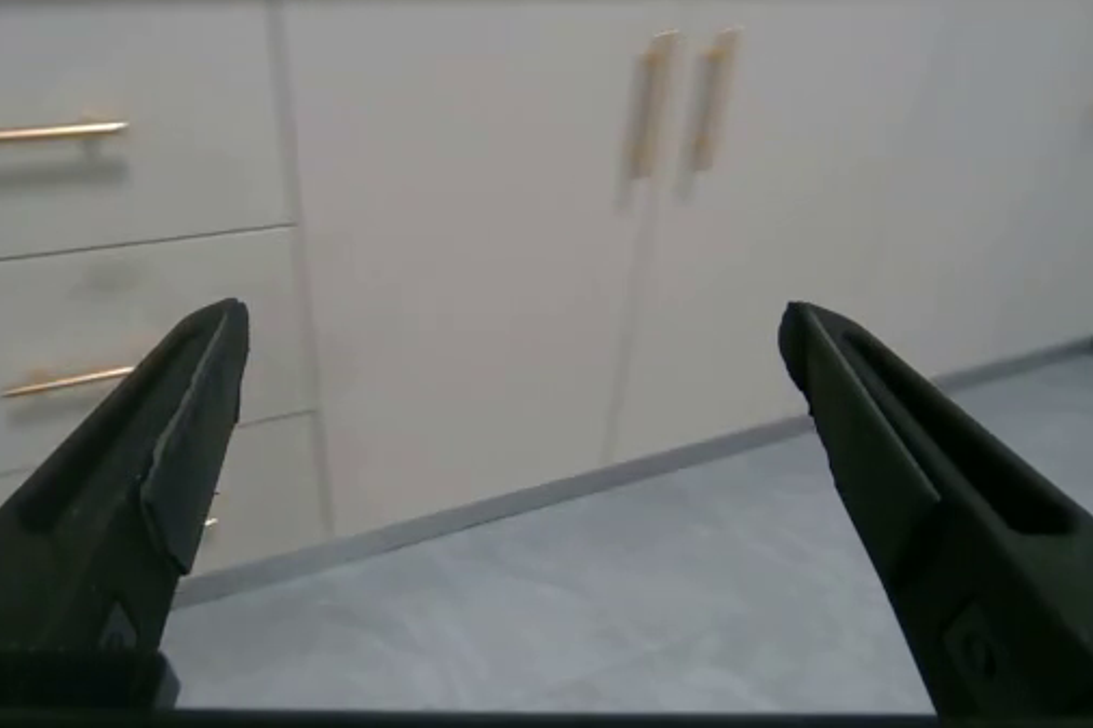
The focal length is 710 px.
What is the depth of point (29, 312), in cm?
60.4
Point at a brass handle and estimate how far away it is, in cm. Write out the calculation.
Pixel: (718, 57)
Edge pixels: (696, 170), (724, 32)
Apparent size = √((724 - 696)² + (170 - 32)²) = 141 px
Physical size ≈ 14.7 cm
Distance from the camera = focal length × physical size / apparent size = 710 × 14.7 / 141 = 74.0 cm
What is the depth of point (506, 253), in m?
0.776
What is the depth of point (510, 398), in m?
0.896
